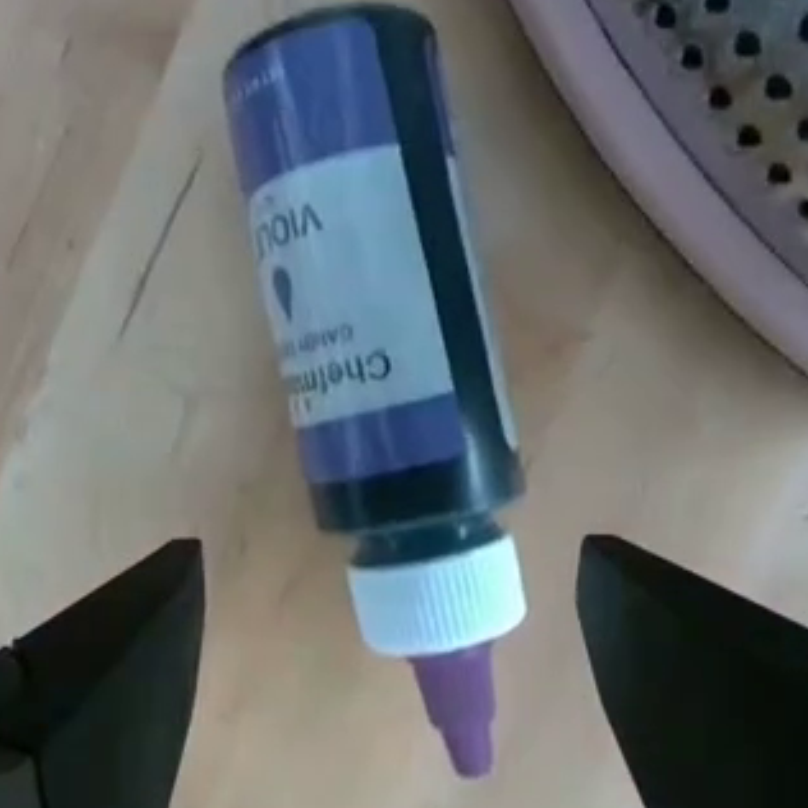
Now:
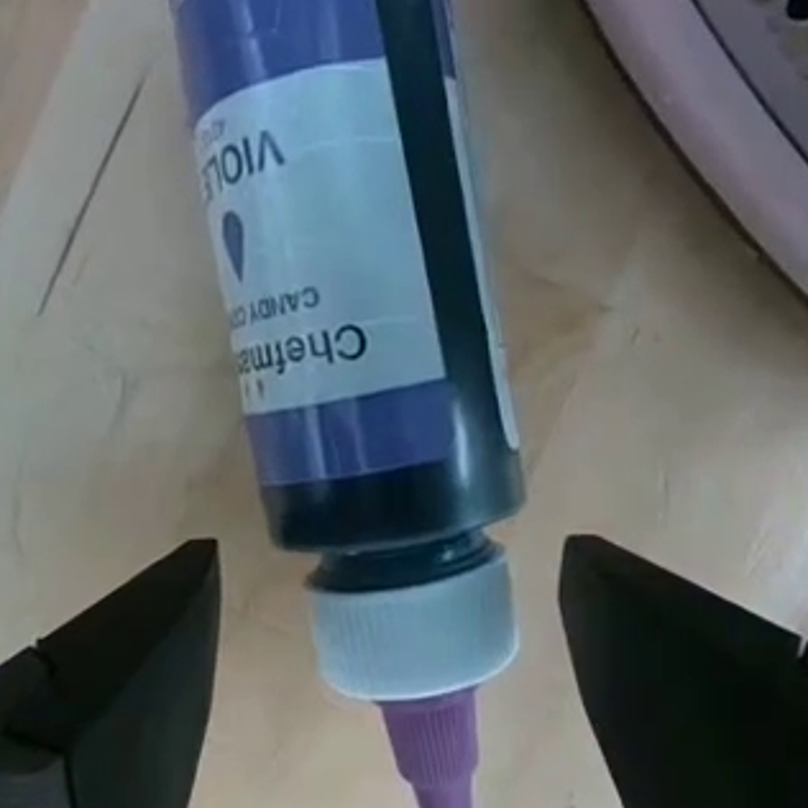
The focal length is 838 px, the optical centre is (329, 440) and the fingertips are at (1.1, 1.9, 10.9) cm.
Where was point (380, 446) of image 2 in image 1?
[406, 447]
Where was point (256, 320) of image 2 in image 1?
[303, 352]
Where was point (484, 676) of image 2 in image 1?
[497, 633]
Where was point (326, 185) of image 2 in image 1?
[355, 244]
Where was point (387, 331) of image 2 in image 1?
[407, 356]
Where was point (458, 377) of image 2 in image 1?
[465, 391]
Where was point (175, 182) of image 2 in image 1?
[228, 242]
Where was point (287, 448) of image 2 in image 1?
[329, 452]
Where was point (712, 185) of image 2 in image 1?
[666, 236]
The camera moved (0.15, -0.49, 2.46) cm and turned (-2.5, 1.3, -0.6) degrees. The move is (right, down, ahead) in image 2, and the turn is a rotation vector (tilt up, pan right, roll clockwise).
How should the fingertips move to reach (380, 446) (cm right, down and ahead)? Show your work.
Same point in image 1: (406, 447)
Lens distortion: small
Corrected for the turn = (406, 447) rotated by (2.5, -1.3, 0.6) degrees = (387, 411)
Shift in y = 411 − 446 = -35 px
Pixels from centre = 411 − 440 = -29 px
Depth = (focal length × move down − pixels from centre × move ahead) ÷ shift = (838 × (-0.49) − (-29) × 2.46) ÷ (-35) = (-410.62 − (-71.34)) ÷ (-35) = -339.28 ÷ (-35) = 9.7 cm
Right of the camera = (x − centre x) × depth ÷ focal length = (380 − 329) × 9.7 ÷ 838 = 0.6 cm
Down from the camera = (y − centre y) × depth ÷ focal length = (446 − 440) × 9.7 ÷ 838 = 0.1 cm
Offset = (right, down, depth) − fingertips = (0.6, 0.1, 9.7) − (1.1, 1.9, 10.9) = (-0.5, -1.8, -1.2) cm
Would the fingertips close on that exact spot? no
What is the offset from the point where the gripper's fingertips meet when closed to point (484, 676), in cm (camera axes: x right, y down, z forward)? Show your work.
Same point in image 1: (497, 633)
Lens distortion: small
Corrected for the turn = (497, 633) rotated by (2.5, -1.3, 0.6) degrees = (474, 596)
Shift in y = 596 − 676 = -80 px
Pixels from centre = 596 − 440 = 156 px
Depth = (focal length × move down − pixels from centre × move ahead) ÷ shift = (838 × (-0.49) − 156 × 2.46) ÷ (-80) = (-410.62 − 383.76) ÷ (-80) = -794.38 ÷ (-80) = 9.9 cm
Right of the camera = (x − centre x) × depth ÷ focal length = (484 − 329) × 9.9 ÷ 838 = 1.8 cm
Down from the camera = (y − centre y) × depth ÷ focal length = (676 − 440) × 9.9 ÷ 838 = 2.8 cm
Offset = (right, down, depth) − fingertips = (1.8, 2.8, 9.9) − (1.1, 1.9, 10.9) = (0.7, 0.9, -1.0) cm
Would the fingertips close on that exact spot? yes
